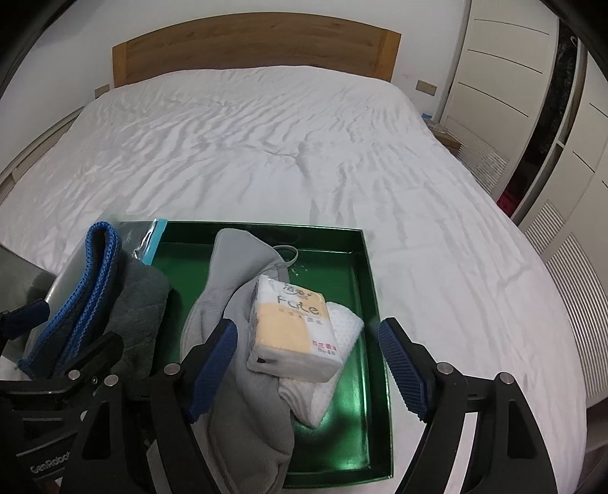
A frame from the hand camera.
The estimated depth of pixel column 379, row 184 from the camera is 14 in.
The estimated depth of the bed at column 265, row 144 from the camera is 16 in.
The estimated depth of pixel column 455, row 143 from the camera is 45 in.
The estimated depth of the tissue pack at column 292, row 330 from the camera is 5 in.
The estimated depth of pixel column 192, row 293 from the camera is 8 in.
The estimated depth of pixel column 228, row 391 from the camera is 5 in.
